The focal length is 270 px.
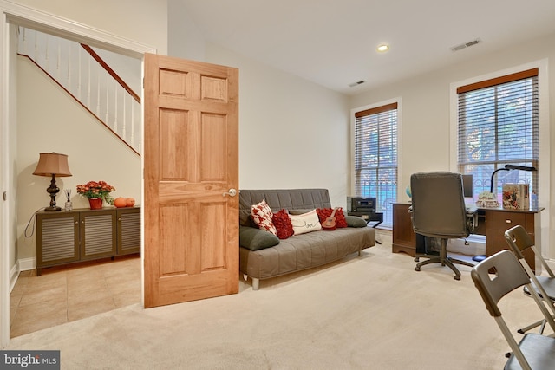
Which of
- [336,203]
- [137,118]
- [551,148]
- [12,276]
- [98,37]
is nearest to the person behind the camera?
[98,37]

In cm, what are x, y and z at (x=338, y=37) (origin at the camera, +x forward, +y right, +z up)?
(340, 77, 187)

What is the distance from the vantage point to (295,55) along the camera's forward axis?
3.90m

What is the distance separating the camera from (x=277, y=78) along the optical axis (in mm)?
4309

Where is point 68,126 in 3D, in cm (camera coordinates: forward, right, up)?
(342, -266, 75)

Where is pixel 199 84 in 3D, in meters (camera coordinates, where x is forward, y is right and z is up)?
(2.36, -0.68, 0.89)

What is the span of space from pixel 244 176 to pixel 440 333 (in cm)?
283

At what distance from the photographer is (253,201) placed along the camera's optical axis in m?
3.47

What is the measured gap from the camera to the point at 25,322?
6.41 ft

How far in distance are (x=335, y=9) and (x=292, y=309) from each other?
2993 mm

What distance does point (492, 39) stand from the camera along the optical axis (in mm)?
3379

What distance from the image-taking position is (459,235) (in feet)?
9.62

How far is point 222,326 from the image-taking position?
1920 mm

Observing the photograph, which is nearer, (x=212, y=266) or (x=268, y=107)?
(x=212, y=266)

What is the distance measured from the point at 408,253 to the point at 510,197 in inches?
54.8

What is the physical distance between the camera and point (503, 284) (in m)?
1.07

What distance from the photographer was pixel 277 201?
12.3 feet

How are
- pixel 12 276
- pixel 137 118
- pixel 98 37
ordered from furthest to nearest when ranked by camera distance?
pixel 137 118, pixel 12 276, pixel 98 37

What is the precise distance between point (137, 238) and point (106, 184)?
84cm

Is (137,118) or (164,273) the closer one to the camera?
(164,273)

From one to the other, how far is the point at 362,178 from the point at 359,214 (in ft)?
3.28

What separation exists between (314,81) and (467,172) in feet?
9.37
